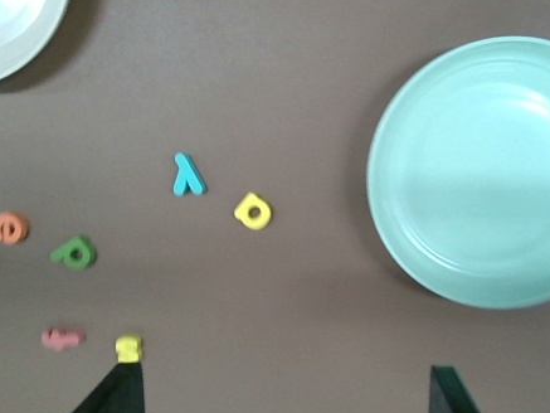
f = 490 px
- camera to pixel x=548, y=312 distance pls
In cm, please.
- approx. 38.0 cm
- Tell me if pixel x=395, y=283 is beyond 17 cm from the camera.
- yep
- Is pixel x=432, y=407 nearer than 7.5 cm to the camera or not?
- nope
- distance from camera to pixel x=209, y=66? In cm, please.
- approx. 38.0 cm
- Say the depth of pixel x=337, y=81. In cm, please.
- approx. 36.8 cm
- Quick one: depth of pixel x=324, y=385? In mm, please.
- approx. 423 mm
